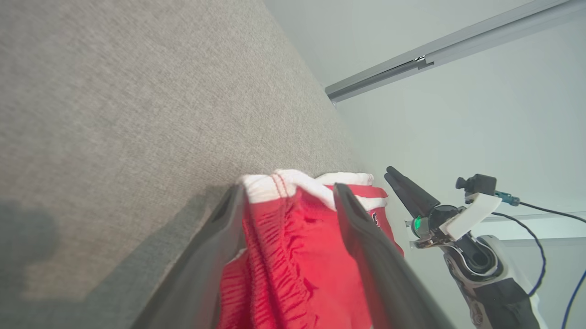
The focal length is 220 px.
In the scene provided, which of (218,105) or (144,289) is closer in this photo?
(144,289)

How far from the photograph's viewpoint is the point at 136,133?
0.11 meters

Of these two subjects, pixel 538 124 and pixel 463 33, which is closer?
pixel 463 33

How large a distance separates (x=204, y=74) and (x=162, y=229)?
0.10 metres

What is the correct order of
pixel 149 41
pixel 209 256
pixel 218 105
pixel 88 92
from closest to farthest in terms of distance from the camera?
1. pixel 209 256
2. pixel 88 92
3. pixel 149 41
4. pixel 218 105

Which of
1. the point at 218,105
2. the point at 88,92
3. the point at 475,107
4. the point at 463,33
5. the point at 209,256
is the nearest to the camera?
the point at 209,256

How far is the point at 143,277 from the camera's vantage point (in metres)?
0.10

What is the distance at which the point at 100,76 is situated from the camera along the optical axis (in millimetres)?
98

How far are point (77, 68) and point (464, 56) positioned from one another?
671mm

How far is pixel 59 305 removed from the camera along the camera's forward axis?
7.5 cm

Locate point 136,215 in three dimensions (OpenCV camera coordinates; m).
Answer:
(-0.072, 0.019, 0.101)

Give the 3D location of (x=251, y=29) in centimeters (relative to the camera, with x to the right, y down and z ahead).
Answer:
(-4.1, -14.2, 21.7)

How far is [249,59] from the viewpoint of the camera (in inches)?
7.99

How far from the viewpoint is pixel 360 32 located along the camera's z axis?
1.579ft

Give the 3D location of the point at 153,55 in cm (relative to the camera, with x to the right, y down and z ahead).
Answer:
(-7.8, -6.7, 12.2)

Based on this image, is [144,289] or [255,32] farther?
[255,32]

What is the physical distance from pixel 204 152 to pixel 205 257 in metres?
0.09

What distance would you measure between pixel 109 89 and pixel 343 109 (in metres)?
0.65

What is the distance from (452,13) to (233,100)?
51.0 cm

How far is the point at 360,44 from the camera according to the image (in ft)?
1.66

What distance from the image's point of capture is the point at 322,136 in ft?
1.05

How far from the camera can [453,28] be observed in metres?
0.45

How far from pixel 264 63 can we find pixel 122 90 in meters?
0.15
